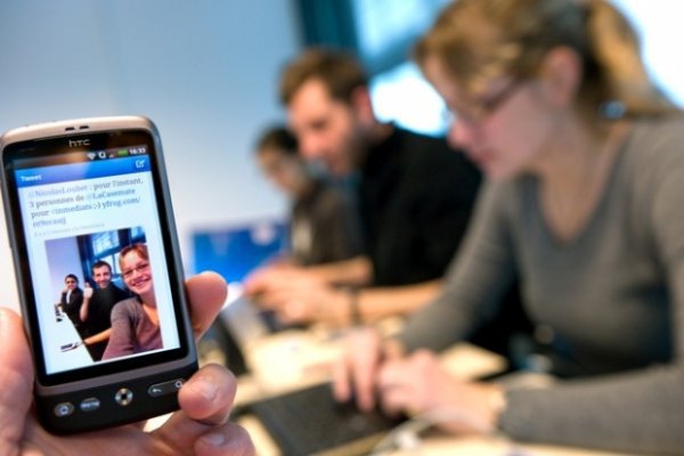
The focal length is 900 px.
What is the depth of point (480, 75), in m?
1.278
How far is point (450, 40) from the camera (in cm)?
129.4
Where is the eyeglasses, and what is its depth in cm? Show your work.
Location: (483, 106)
Edge pixels: (449, 123), (523, 81)
Size in pixels = sqrt((523 - 449)**2 + (123 - 81)**2) = 85 px
Real size ~ 12.3 cm
Depth = focal length * real size / size in pixels = 900 * 12.3 / 85 = 130.2 cm
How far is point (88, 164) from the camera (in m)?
0.741
